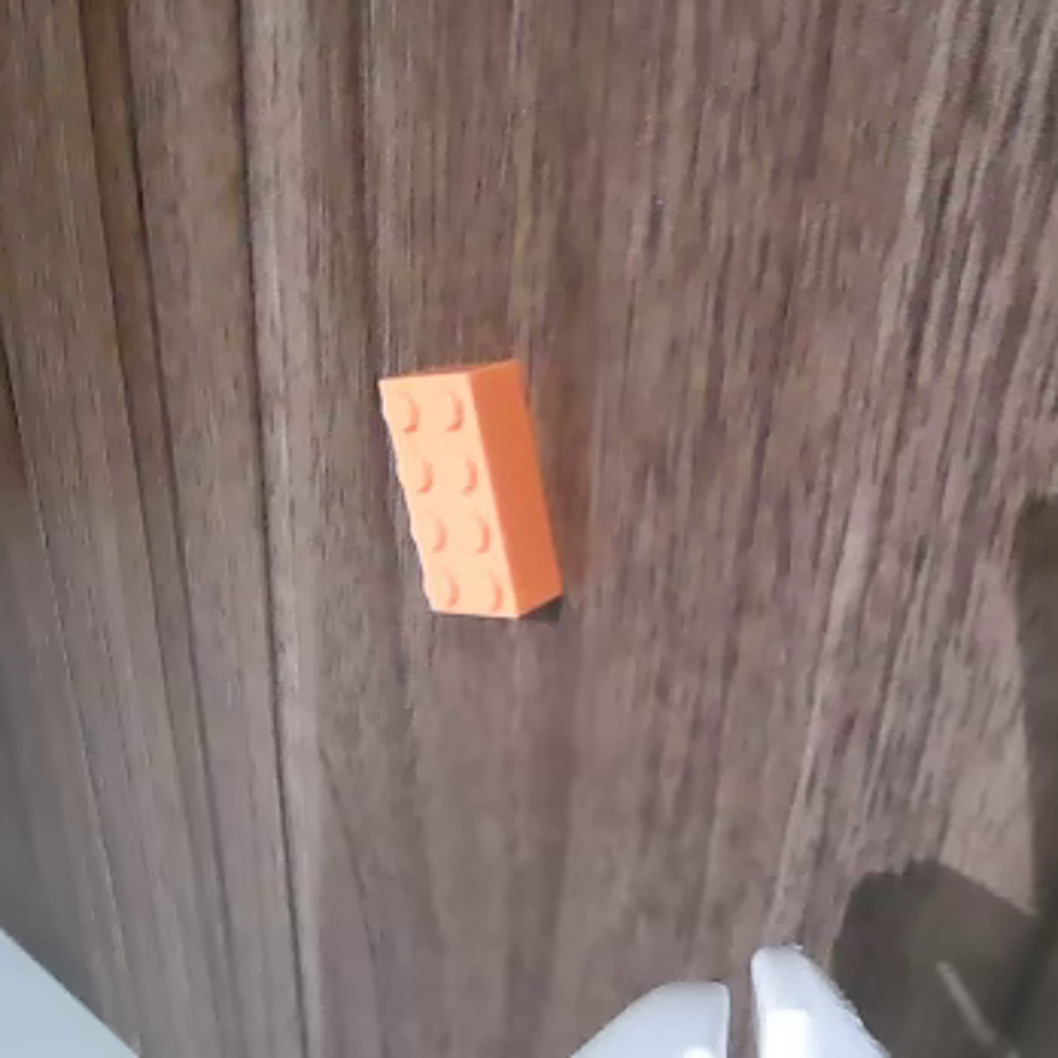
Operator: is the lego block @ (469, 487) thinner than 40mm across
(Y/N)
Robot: Y
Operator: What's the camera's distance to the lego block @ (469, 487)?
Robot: 14.2cm
